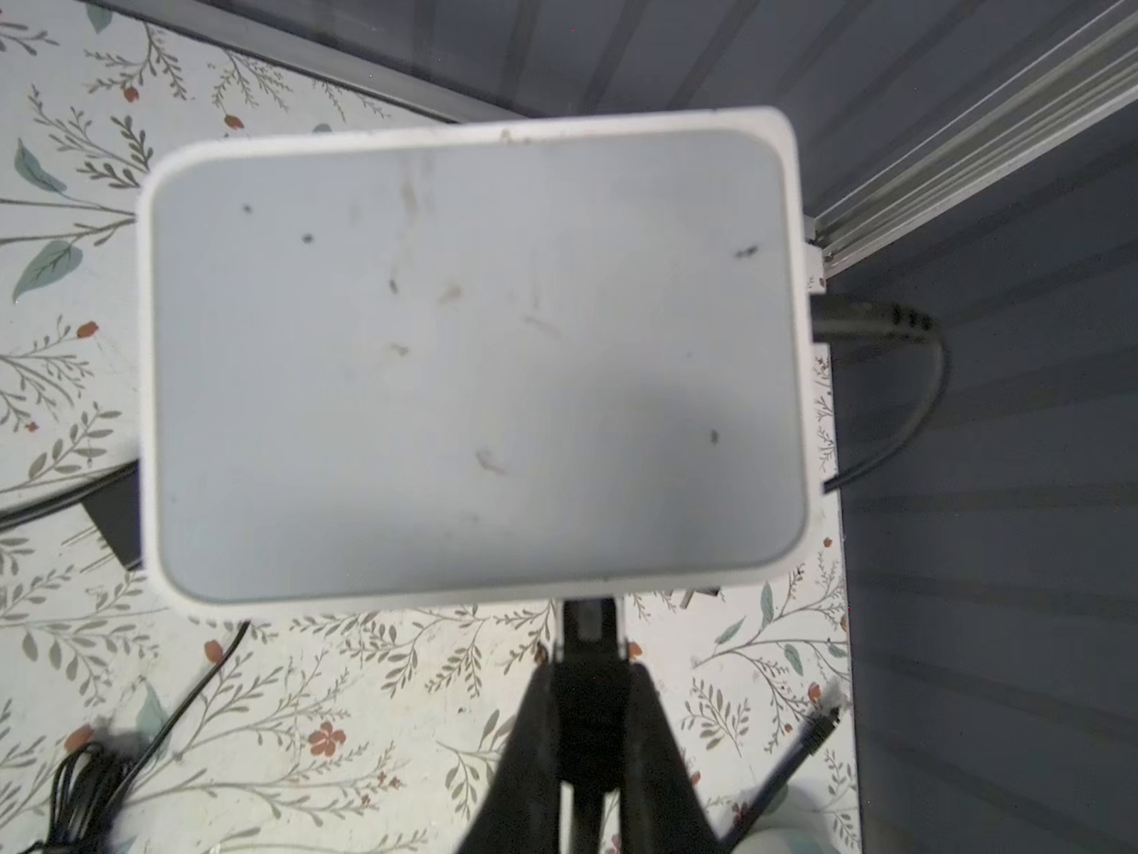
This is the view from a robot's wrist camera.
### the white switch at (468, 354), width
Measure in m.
About 0.074 metres.

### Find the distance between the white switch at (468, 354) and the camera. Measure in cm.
The camera is 8.1 centimetres from the white switch at (468, 354).

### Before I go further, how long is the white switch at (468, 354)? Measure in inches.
Around 4.4 inches long.

